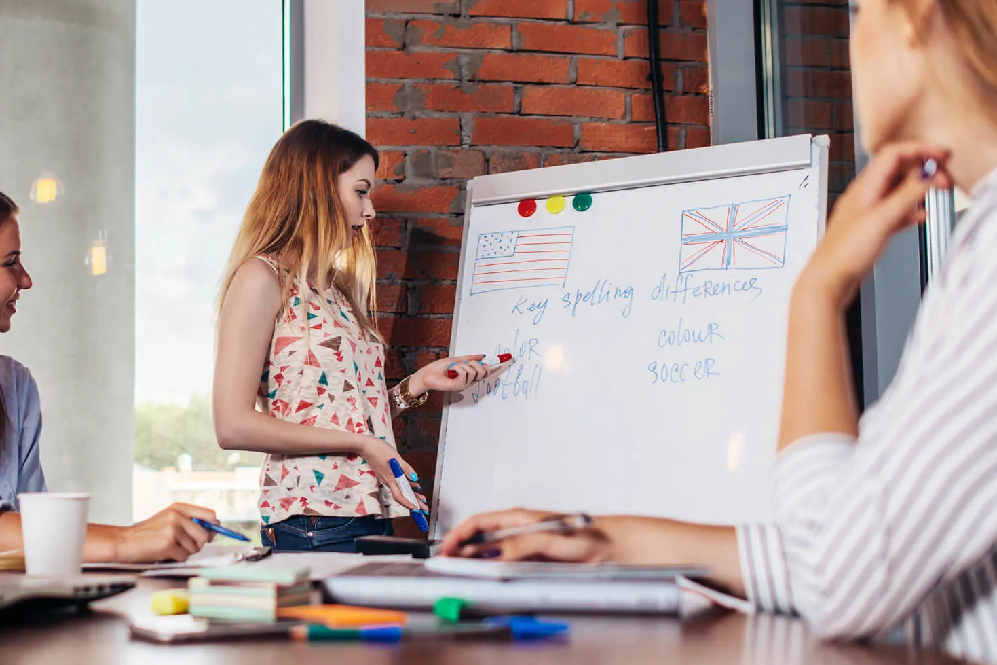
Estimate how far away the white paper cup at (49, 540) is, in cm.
103.5
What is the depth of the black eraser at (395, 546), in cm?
120.2
